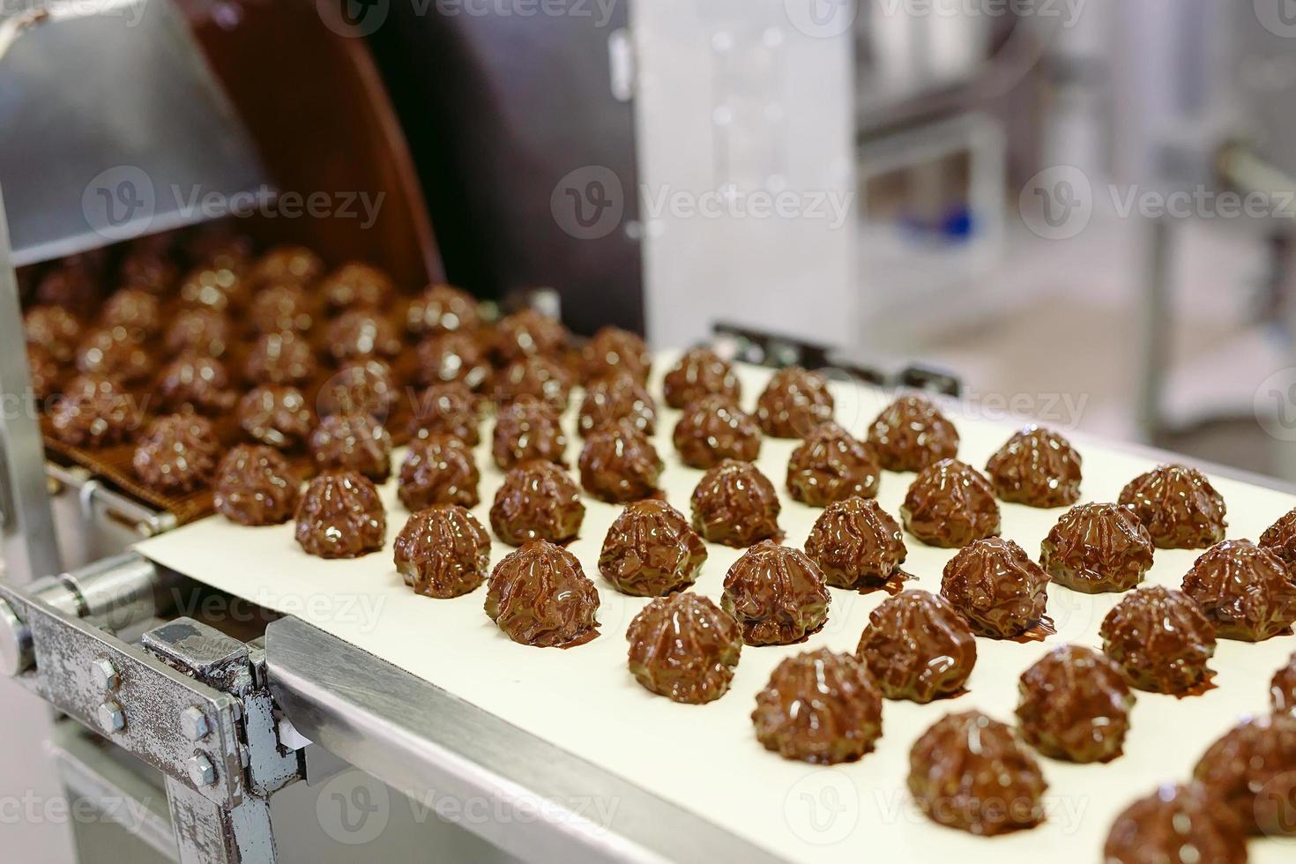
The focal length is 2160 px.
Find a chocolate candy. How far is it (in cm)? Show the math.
Position in the image: (976, 776)
Edges: (915, 742), (1044, 814)
Span in the image = sqrt((1044 - 915)**2 + (814 - 742)**2) = 148 px
Real span ~ 3.6 cm
Depth = focal length * real span / span in the image = 2160 * 3.6 / 148 = 52.5 cm
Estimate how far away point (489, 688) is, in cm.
60.8
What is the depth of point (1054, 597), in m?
0.64
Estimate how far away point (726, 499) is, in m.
0.69
